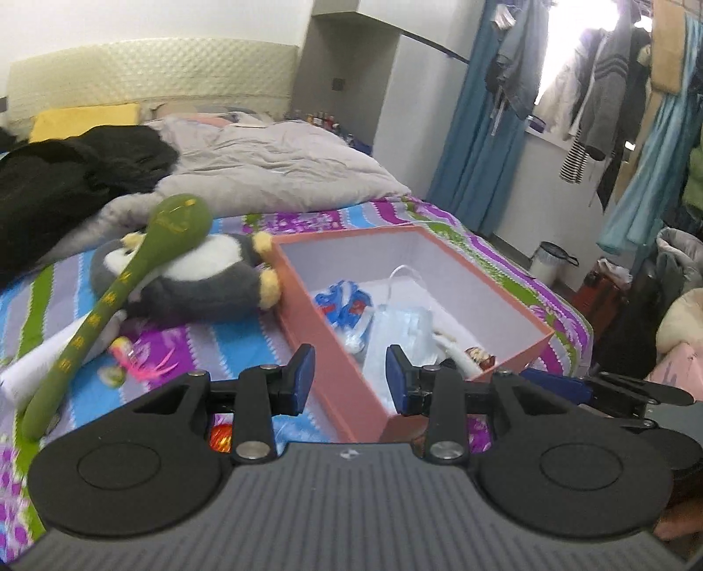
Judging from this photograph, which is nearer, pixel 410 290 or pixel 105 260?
pixel 105 260

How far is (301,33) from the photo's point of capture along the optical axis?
1709 mm

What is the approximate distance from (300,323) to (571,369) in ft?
1.983

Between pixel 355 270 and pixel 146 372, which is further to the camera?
pixel 355 270

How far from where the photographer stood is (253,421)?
71 mm

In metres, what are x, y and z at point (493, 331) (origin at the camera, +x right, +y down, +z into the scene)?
(0.241, 0.093, 0.516)

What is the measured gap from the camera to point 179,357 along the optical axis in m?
0.407

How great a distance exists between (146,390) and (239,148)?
2.878 ft

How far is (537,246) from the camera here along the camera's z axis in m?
2.177

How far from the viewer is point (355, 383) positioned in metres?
0.313

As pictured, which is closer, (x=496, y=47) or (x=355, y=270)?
(x=355, y=270)

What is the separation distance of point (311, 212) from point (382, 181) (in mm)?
391

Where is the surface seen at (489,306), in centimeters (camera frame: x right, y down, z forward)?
(23.2, 5.1, 52.0)

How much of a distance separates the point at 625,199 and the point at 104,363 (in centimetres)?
154.7

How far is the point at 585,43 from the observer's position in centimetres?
100.4

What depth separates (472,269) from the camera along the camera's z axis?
1.781 ft

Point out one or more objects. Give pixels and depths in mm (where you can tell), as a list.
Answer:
- pale blue face mask (400, 334): 423 mm
- orange box (325, 334): 359 mm
- white paper (27, 374)
- pink feathered toy (132, 356): 366 mm
- bin (549, 264): 1907 mm
- small red wrapper (479, 355)

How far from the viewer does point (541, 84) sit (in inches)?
51.55
